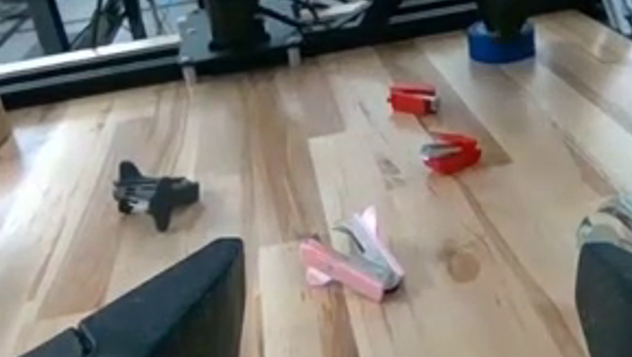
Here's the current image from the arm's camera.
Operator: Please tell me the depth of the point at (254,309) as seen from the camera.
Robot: 38.6 cm
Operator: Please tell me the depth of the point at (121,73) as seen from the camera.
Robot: 75.2 cm
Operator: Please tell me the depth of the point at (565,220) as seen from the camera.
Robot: 41.2 cm
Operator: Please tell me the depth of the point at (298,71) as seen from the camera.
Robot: 72.7 cm
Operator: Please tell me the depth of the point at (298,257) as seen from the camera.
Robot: 42.6 cm
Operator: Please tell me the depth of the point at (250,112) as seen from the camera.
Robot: 64.0 cm
